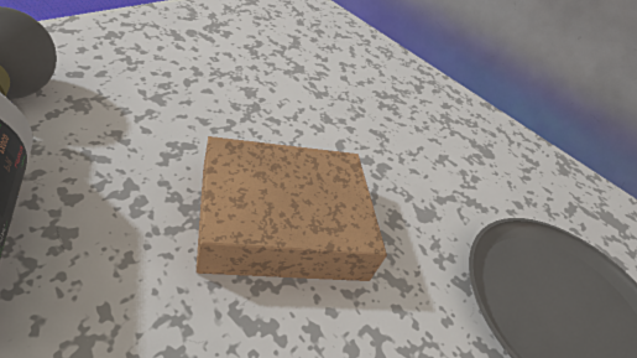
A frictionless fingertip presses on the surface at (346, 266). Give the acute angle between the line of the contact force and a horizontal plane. 0 degrees
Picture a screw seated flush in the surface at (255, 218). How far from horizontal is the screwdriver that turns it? 90 degrees
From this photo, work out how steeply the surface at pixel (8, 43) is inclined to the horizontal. 46 degrees
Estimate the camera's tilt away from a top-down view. 47 degrees
